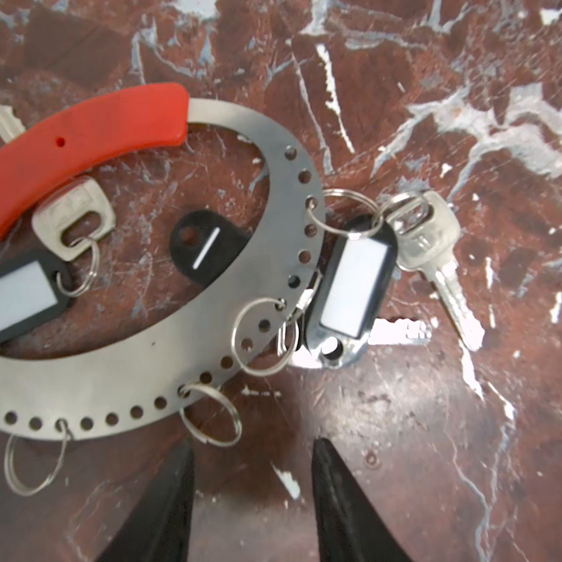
**Along the image's horizontal, which way should someone push the bright blade at 404,330 to move it toward the inner key at 73,219, left or right?**
Left

**If this photo were rotated 180 degrees, would the bright blade at 404,330 end up left of centre?**
Yes

**If a robot asked for the item further right, in the camera's view, chose wrongly, which did it take, the outer key at 429,248 or the inner key at 73,219?**
The inner key

**To turn away from the outer key at 429,248, should the wrist camera pan left or right?**
Left

